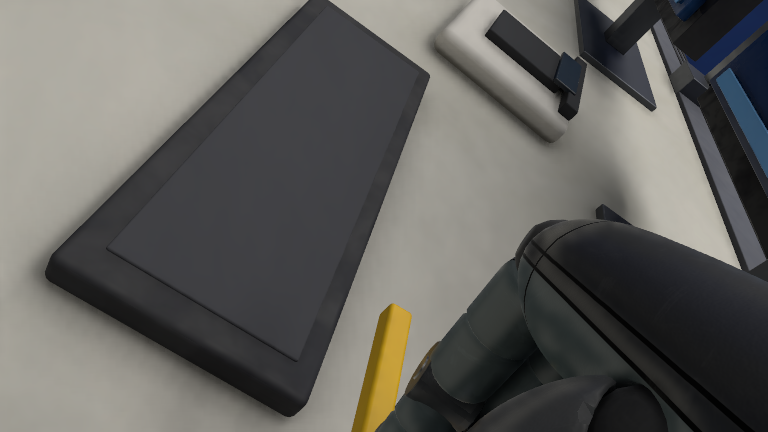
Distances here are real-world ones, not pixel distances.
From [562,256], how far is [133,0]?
481mm

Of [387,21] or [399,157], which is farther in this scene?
[387,21]

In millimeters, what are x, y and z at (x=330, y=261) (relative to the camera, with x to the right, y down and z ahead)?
(-35, 29, 400)

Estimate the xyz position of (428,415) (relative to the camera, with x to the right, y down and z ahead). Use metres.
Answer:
(0.012, 0.056, 0.172)

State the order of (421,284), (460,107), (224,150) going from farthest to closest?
(460,107), (421,284), (224,150)

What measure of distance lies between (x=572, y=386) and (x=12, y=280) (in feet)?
0.983

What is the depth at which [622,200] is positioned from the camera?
0.805 m

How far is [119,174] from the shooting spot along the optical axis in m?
0.381

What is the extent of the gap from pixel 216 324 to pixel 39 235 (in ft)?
0.344

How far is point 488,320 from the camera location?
0.154m

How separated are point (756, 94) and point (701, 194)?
0.370 m

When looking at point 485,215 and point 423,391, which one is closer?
point 423,391

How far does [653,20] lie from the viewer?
120.9 cm

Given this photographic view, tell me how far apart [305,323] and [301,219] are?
3.17 inches

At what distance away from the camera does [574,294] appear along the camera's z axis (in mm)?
109

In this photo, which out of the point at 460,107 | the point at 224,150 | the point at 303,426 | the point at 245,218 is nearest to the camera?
the point at 303,426

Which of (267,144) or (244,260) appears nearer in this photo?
(244,260)

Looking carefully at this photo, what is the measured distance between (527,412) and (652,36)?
1.771 meters

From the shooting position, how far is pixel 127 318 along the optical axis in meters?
0.314

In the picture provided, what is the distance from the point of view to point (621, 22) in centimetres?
123.1

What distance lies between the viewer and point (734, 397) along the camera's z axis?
0.230ft

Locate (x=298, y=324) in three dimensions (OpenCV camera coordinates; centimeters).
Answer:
(-4.9, 6.2, 35.3)

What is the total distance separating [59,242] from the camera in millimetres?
330
